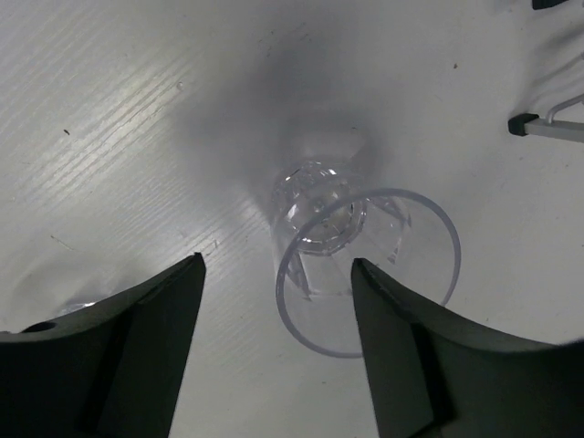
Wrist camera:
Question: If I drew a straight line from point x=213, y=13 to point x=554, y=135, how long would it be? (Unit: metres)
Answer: 0.204 metres

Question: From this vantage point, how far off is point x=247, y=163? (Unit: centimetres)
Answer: 21.4 centimetres

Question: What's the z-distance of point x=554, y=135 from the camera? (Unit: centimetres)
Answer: 20.8 centimetres

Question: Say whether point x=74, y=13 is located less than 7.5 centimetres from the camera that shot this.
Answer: Nope

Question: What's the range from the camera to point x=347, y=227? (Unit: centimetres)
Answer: 24.3 centimetres

